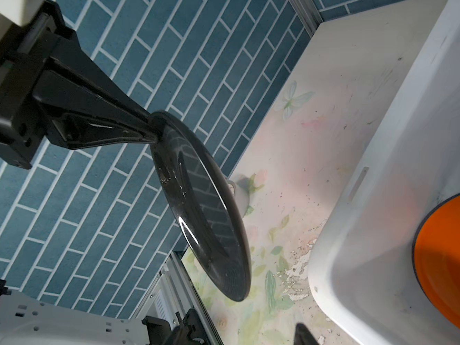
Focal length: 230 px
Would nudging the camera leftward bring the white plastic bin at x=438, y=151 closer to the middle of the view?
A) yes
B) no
B
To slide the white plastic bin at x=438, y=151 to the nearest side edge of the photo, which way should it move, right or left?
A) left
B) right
B
